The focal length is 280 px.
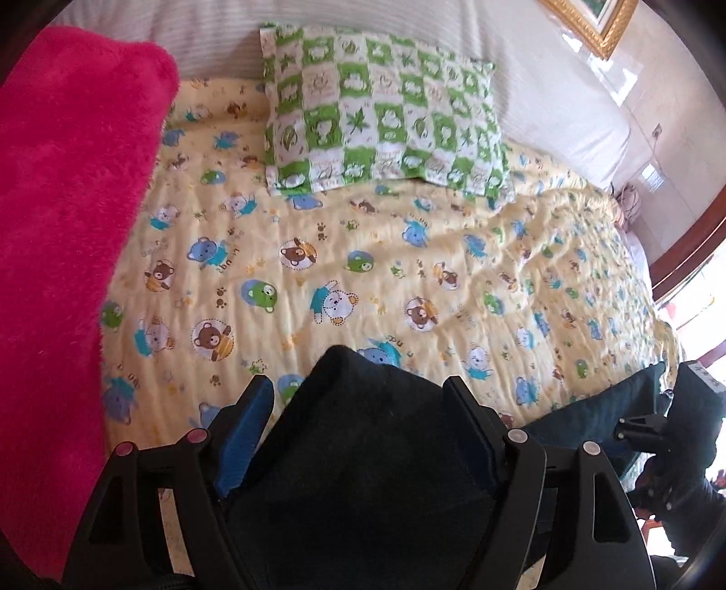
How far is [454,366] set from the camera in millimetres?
218

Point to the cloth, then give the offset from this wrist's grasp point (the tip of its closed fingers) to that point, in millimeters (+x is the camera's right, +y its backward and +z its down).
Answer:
[363, 454], offset (4, -20, 54)

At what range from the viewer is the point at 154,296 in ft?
0.565

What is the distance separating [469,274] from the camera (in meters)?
0.268

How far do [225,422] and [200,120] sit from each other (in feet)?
1.166

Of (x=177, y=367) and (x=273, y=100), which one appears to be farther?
(x=273, y=100)

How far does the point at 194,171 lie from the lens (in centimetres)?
23.5

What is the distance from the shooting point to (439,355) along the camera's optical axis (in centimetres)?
21.9

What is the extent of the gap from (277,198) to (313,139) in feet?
0.226

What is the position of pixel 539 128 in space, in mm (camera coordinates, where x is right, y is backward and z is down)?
(385, -408, -373)

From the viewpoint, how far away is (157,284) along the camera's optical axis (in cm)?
17.7

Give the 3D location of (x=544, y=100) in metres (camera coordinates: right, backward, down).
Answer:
(0.376, -0.350, -0.413)

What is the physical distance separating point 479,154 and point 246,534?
44.3 centimetres

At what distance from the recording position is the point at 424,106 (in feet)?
0.828

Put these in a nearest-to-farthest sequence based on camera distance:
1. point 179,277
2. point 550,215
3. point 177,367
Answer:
point 177,367, point 179,277, point 550,215

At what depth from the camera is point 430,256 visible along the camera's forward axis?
10.29 inches

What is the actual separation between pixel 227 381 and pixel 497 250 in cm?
31.4

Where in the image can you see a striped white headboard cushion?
(544, 81)

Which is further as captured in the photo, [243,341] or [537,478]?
[243,341]

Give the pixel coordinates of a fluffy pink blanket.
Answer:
(58, 250)
